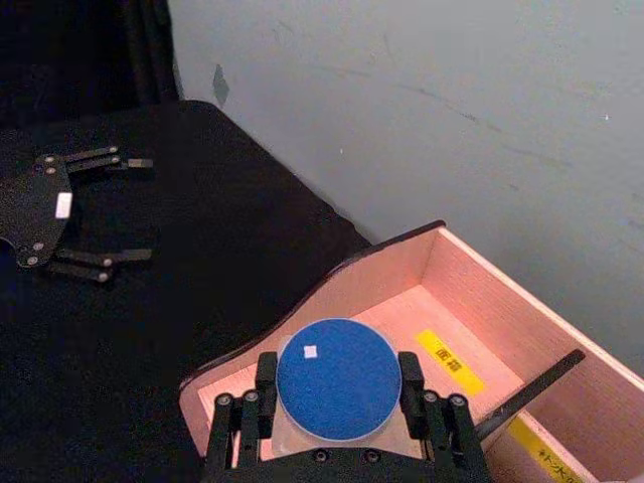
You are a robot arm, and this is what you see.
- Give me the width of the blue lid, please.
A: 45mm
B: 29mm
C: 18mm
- A
